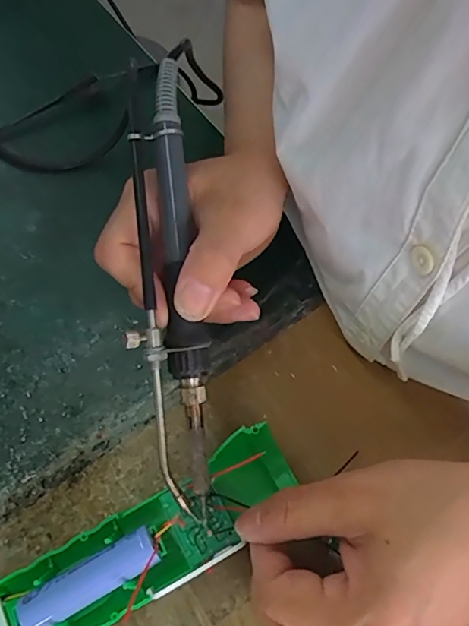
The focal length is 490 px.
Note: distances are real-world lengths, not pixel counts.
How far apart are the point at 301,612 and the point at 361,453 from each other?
0.102 meters

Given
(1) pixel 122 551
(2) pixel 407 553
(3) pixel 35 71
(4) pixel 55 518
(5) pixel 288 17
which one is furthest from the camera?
(3) pixel 35 71

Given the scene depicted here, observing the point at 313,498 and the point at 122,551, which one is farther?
the point at 122,551

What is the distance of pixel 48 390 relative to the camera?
28.9cm

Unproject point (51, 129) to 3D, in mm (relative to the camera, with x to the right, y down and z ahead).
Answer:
(-139, -140, 373)

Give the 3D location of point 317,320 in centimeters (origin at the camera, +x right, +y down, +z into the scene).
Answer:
(5.1, 0.4, 30.2)

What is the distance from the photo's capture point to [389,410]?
27.7 cm

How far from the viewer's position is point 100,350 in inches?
11.86

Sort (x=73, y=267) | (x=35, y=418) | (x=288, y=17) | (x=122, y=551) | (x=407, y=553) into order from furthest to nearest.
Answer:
(x=73, y=267) > (x=35, y=418) > (x=122, y=551) > (x=288, y=17) > (x=407, y=553)

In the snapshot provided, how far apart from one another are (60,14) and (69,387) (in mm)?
391

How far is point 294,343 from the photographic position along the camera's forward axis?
29.6cm

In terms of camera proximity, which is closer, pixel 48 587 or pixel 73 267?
pixel 48 587

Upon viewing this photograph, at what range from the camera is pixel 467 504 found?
178 mm

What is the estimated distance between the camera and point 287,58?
20.4 cm

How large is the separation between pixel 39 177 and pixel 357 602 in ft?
1.062

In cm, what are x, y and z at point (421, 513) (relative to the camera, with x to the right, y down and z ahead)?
(6.9, 7.3, 18.0)

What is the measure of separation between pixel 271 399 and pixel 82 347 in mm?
120

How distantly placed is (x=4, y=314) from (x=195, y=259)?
0.526 ft

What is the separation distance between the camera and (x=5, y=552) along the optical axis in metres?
0.246

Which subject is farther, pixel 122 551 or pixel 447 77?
pixel 122 551

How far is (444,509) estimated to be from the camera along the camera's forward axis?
17.8cm

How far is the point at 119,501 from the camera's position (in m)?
0.259
